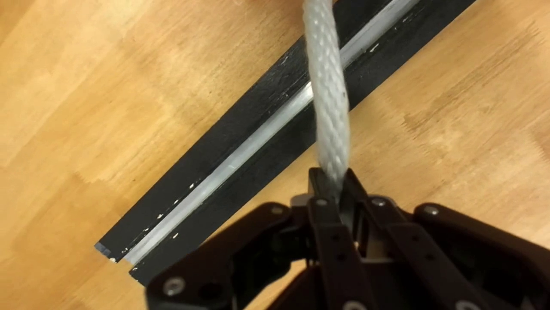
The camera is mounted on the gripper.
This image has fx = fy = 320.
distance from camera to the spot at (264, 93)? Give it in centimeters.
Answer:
around 24.8 centimeters
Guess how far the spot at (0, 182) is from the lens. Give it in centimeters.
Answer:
around 35.3 centimeters
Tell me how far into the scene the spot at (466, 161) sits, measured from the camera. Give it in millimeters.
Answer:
around 308 millimeters
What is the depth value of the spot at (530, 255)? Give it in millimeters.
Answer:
around 96 millimeters
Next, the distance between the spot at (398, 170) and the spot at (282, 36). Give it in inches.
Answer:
around 6.8 inches
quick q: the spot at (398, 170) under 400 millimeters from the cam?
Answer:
yep
